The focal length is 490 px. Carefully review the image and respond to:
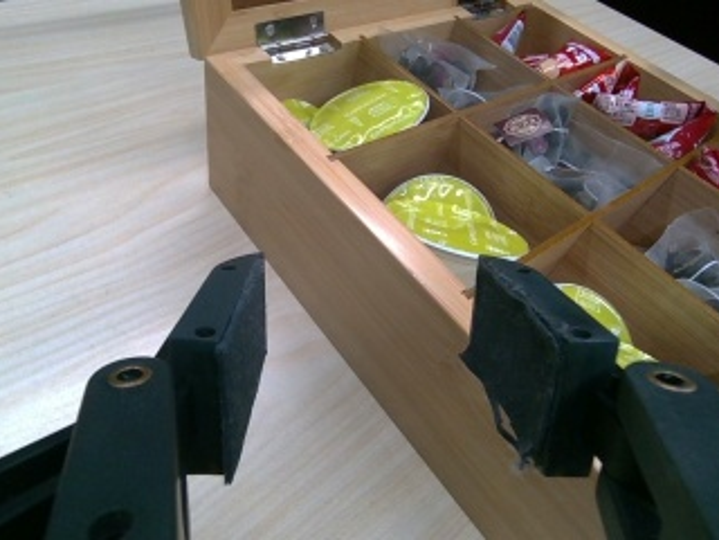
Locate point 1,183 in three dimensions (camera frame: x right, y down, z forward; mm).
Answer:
(-181, -44, 234)

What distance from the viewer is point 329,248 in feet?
0.60

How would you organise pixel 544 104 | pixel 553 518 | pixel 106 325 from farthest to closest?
pixel 544 104 > pixel 106 325 > pixel 553 518

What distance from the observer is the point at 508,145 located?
0.22 m

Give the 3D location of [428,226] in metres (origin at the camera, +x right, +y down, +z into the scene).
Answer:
(0.024, -0.015, 0.173)

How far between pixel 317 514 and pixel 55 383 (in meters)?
0.11

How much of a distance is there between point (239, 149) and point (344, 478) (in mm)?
143

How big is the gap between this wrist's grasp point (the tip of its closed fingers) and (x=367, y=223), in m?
0.05

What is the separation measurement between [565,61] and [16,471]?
11.63 inches

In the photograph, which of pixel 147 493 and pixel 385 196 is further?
pixel 385 196

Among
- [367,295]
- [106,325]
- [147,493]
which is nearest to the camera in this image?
[147,493]

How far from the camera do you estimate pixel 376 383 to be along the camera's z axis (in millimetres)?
196

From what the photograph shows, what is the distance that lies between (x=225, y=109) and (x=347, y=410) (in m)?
0.14

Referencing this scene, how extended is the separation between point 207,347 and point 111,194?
209mm

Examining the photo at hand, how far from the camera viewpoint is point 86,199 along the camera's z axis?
9.36 inches

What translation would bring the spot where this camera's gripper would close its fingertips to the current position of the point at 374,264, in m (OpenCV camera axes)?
(0.002, -0.009, 0.051)

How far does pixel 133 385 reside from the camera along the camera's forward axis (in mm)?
64

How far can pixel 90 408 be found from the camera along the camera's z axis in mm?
59

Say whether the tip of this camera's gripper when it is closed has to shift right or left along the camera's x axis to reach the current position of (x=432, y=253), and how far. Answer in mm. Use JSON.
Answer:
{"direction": "right", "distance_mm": 20}

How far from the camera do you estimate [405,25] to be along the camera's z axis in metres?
0.26

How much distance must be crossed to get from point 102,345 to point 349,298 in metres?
0.10

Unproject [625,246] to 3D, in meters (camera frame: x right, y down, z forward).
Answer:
(0.094, -0.008, 0.178)

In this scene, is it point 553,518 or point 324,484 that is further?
point 324,484

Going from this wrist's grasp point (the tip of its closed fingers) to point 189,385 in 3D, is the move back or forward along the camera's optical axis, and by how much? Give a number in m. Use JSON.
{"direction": "back", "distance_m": 0.042}

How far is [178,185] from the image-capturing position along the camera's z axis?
25.6 centimetres

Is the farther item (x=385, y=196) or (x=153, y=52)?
(x=153, y=52)

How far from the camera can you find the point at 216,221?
0.25 metres
